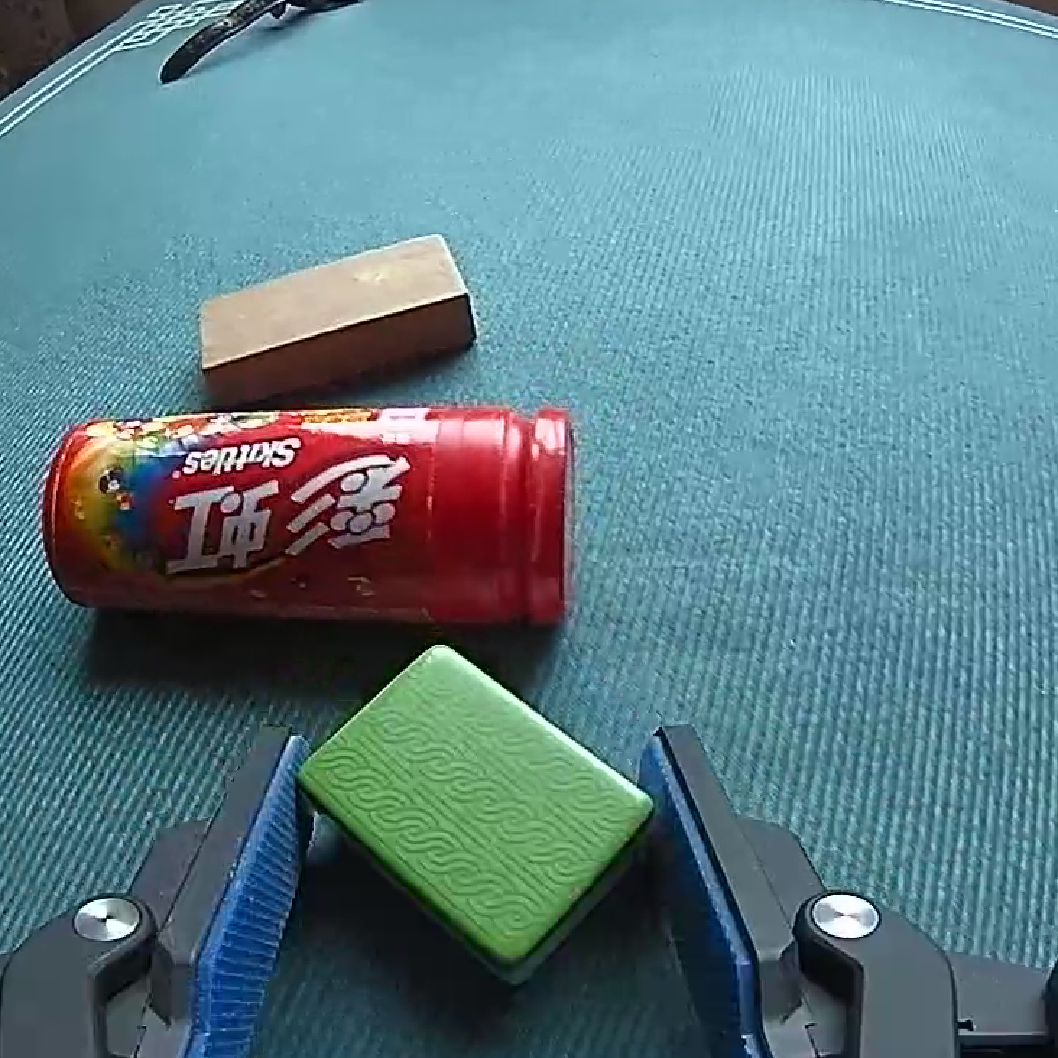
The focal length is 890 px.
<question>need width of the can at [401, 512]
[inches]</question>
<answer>It measures about 1.3 in.</answer>
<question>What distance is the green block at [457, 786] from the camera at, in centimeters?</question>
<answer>Close to 10.7 cm.</answer>
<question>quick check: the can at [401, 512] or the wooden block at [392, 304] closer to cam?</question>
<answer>The can is in front.</answer>
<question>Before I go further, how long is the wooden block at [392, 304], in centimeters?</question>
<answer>My estimate is 5.8 cm.</answer>
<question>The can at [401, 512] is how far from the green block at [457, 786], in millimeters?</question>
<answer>Close to 43 mm.</answer>
